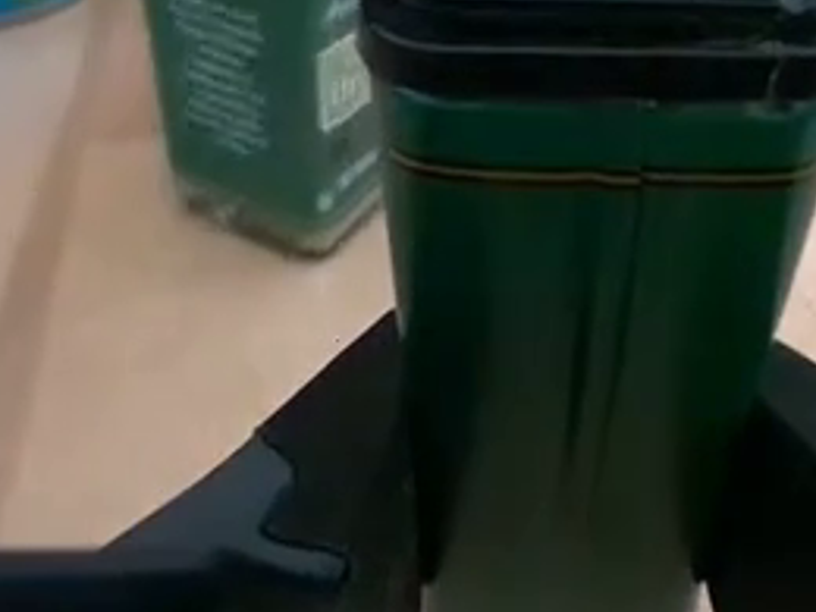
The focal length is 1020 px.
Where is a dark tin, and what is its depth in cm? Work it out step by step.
Position in the image: (594, 127)
Endpoints: (387, 218), (811, 218)
Apparent size = 811 - 387 = 424 px
Real size ≈ 2.7 cm
Depth = focal length * real size / apparent size = 1020 * 2.7 / 424 = 6.5 cm
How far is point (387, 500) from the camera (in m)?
0.06
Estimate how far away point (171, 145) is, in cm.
21.5
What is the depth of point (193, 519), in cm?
6.0
